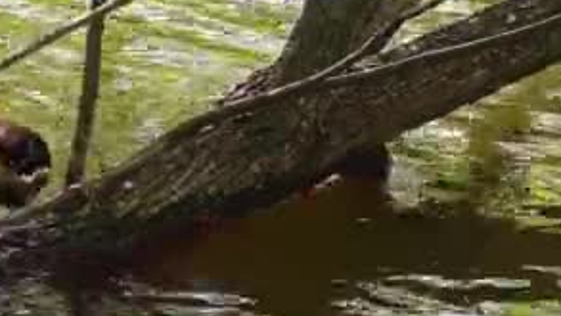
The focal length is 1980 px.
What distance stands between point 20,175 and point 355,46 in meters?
1.44

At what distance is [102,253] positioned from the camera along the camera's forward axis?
7.05 m

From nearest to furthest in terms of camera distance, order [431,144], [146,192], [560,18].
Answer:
[560,18] < [146,192] < [431,144]

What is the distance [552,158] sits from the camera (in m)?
8.72

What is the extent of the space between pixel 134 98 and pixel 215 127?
1891 millimetres

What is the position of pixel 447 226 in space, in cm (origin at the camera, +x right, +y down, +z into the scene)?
(66, 27, 786)

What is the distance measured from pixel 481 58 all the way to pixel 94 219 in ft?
5.91

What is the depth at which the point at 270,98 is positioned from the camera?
18.1 ft

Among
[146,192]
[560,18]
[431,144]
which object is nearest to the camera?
[560,18]

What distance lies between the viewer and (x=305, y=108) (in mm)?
7462

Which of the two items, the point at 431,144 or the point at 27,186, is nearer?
the point at 27,186

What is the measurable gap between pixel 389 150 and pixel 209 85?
1170 mm

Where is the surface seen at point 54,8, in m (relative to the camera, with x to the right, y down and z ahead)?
(-1.18, -0.78, 10.31)

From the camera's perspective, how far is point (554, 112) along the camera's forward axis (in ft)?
30.8

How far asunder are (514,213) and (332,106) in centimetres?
97

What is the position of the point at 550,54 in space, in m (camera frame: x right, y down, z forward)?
(1.09, -0.42, 8.05)

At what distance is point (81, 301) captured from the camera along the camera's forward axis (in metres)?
6.86

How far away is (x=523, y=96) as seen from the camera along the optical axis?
955 centimetres

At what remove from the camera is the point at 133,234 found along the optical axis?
7.09m

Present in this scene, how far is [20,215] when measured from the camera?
6.73 metres

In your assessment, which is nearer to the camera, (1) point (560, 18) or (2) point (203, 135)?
(1) point (560, 18)

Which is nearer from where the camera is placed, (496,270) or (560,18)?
(560,18)

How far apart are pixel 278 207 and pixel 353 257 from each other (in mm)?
483
